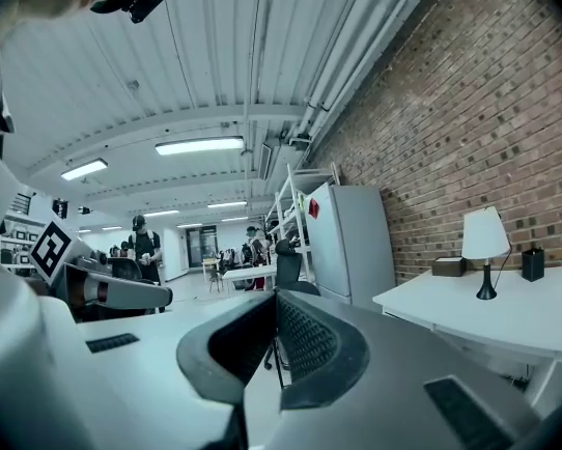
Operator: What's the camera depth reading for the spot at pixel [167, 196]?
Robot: Approx. 12.0 ft.
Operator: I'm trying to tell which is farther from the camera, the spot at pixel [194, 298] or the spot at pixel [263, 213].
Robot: The spot at pixel [263, 213].
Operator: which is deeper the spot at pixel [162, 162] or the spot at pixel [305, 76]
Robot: The spot at pixel [162, 162].
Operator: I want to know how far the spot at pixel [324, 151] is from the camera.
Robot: Approx. 6.9 ft.
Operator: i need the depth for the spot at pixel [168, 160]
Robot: Approx. 7.8 ft.
